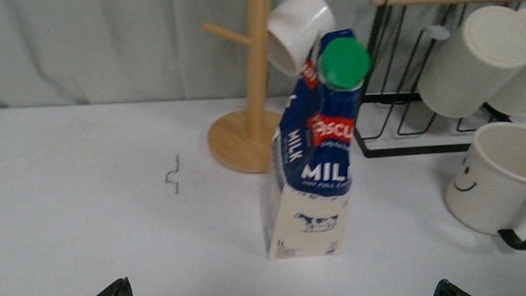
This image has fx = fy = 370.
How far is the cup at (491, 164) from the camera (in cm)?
38.7
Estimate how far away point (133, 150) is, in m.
0.49
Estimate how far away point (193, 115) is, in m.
0.54
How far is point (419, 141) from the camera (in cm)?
49.6
